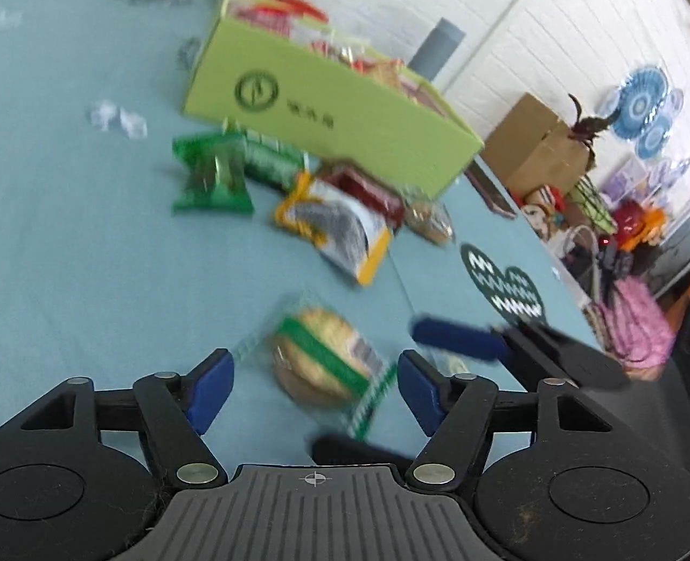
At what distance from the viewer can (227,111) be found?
0.958 feet

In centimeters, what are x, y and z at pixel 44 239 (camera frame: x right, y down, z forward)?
(-15.0, -1.9, 16.0)

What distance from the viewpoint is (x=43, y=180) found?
17.7 centimetres

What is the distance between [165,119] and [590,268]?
2.949ft

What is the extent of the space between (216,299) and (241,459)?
8.5 cm

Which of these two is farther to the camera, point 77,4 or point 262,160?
point 77,4

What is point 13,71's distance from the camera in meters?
0.20

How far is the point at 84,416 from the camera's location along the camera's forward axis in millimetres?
70

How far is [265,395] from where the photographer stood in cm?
18.6

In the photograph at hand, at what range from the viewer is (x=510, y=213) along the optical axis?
1.901 feet

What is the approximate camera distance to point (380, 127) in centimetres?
33.6

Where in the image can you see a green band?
(323, 355)

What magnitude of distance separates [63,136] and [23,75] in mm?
95

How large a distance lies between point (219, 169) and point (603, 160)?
1450 mm

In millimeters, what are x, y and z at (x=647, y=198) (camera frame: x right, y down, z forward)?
(1402, -353, 1428)

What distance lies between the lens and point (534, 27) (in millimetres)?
763

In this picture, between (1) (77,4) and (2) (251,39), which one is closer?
(2) (251,39)

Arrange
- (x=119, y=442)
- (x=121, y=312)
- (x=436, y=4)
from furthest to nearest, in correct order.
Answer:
(x=436, y=4), (x=121, y=312), (x=119, y=442)
